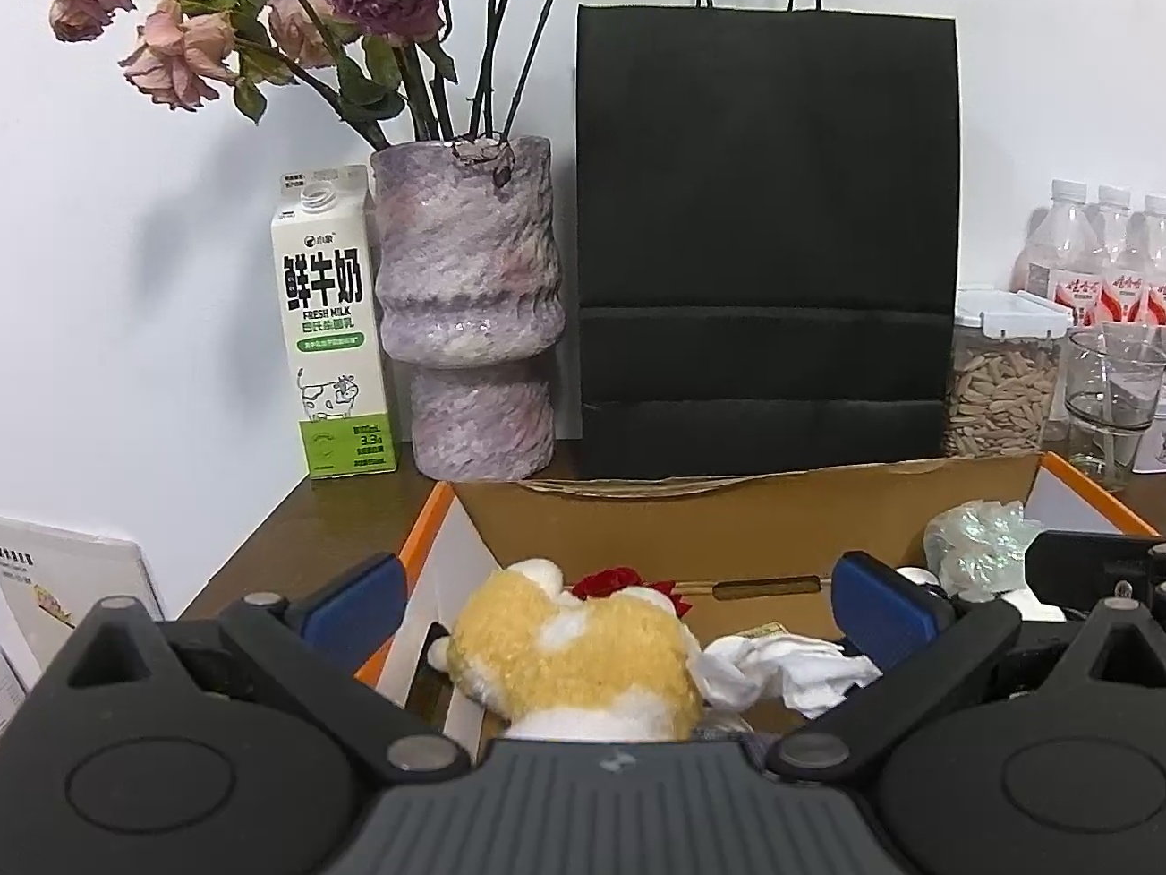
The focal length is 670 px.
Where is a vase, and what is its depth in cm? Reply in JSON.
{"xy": [469, 268], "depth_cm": 40.8}
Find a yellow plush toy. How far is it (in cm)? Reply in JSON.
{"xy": [558, 664], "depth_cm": 20.3}
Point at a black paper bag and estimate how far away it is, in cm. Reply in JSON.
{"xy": [767, 167], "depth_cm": 40.0}
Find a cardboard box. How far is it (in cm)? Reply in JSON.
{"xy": [747, 535], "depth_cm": 33.3}
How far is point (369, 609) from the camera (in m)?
0.12
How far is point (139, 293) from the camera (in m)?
0.55
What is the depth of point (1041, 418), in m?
0.45
